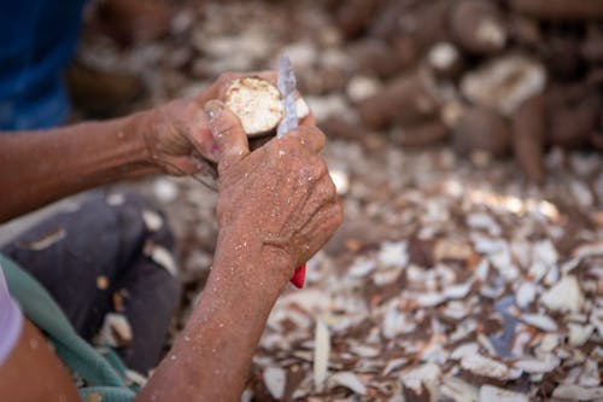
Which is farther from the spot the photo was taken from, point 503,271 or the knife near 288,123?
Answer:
Point 503,271
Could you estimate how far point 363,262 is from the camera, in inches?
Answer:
Approx. 43.0 inches
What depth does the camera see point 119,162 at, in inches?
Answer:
Approx. 36.8 inches
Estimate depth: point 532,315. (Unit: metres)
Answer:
Approx. 0.942 metres
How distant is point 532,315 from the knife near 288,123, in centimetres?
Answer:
Approx. 29.3 centimetres
